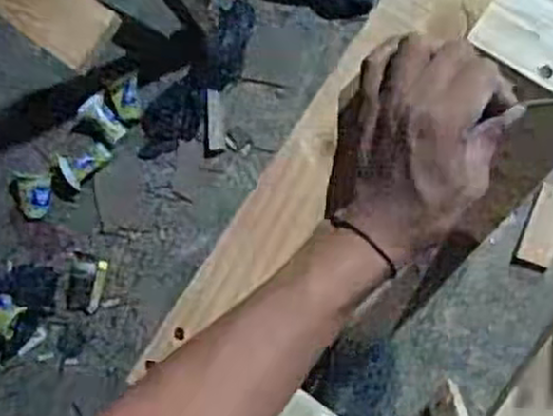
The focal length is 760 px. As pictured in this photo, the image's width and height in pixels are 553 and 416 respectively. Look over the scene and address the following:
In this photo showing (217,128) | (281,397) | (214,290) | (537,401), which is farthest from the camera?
(217,128)

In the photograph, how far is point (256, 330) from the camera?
0.392 meters

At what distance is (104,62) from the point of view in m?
1.523

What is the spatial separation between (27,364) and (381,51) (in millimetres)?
1320

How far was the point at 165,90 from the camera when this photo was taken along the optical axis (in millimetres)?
1518

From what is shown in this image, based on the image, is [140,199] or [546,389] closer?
[546,389]

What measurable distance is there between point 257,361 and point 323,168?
0.148 meters

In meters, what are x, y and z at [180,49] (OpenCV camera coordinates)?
(-0.186, -0.307, 1.512)

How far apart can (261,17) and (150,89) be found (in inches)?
10.24

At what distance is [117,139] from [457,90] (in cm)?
118.4

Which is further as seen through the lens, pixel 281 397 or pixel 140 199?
pixel 140 199

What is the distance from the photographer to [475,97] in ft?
1.382

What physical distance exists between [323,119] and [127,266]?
3.640 feet

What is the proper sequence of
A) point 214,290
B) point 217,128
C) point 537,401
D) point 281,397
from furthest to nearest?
point 217,128, point 214,290, point 537,401, point 281,397

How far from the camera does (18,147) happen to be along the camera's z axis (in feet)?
5.146

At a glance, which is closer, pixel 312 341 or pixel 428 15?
pixel 312 341

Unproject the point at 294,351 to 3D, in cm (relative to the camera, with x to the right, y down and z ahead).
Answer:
(1.0, 7.7, 40.3)

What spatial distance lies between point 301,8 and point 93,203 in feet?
1.863

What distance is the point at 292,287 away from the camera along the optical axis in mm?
404

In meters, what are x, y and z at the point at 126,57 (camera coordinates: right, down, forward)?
(-0.292, -0.293, 1.527)

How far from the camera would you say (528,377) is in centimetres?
44.9

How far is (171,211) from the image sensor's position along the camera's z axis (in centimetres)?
152.1

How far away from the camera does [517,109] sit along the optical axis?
46.0cm
